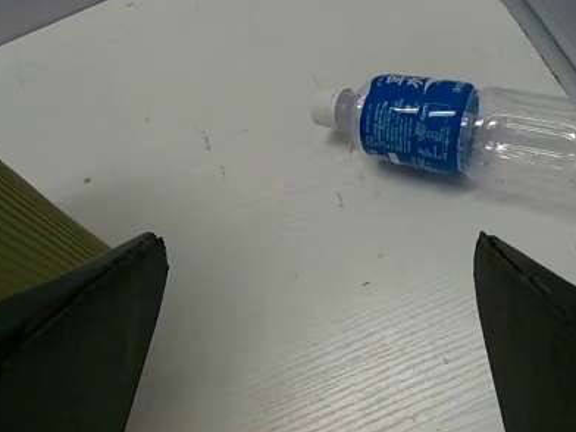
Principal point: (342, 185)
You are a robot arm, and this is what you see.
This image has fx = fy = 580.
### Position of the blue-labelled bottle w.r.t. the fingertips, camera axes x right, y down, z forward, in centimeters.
(14.2, -4.5, 26.9)

